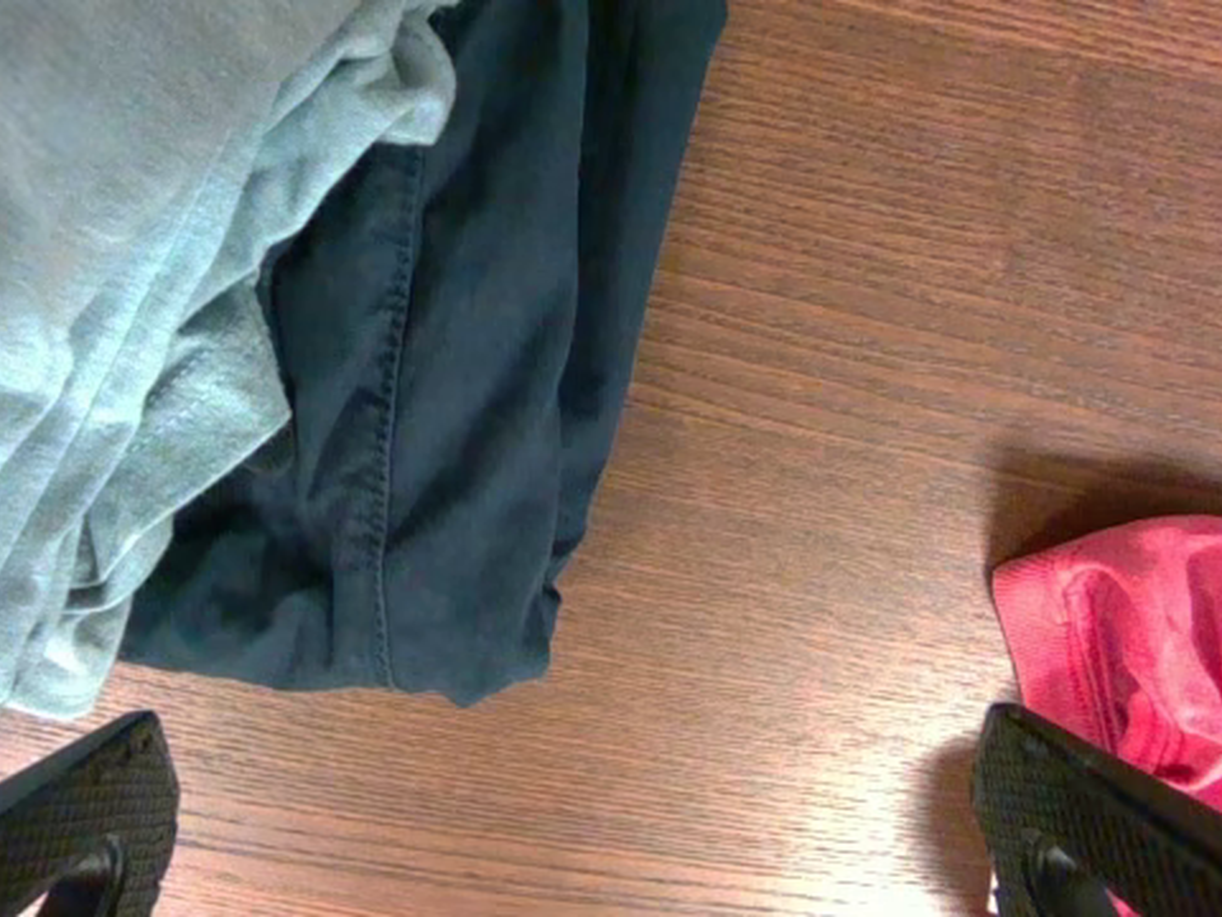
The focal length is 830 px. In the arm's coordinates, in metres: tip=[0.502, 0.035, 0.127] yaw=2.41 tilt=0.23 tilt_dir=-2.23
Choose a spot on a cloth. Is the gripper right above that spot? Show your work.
Cloth: pixel (360, 569)
Where the gripper would land: (585, 495)
Gap right in the image ≈ -0.049 m
Gap up in the image ≈ -0.011 m
Image right, in the arm's axes = (cos(yaw), sin(yaw)) = (cos(2.41), sin(2.41)) = (-0.744, 0.668)
Image up, in the arm's axes = (-sin(yaw), cos(yaw)) = (-0.668, -0.744)
Move = gap right × image right + gap up × image up = -0.049 × (-0.744, 0.668) + (-0.011) × (-0.668, -0.744) = (0.044, -0.025) m
Goal = tip + move = (0.502, 0.035) + (0.044, -0.025) = (0.546, 0.010) m
Distance to move = √(0.044² + (-0.025)²) = 0.051 m
Lined up (within 0.02 m)? 0.051 ≥ 0.02, so no
